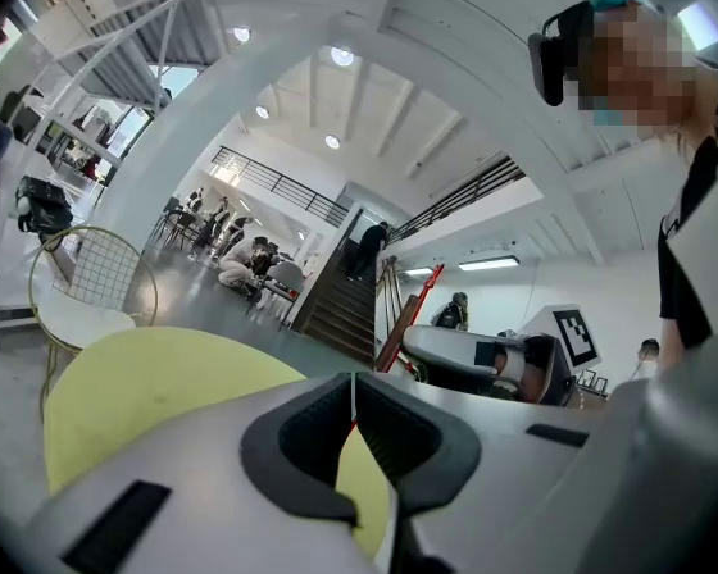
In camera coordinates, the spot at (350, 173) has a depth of 6.56 metres.
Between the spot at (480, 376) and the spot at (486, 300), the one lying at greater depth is the spot at (486, 300).
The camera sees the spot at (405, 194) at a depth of 6.87 metres.
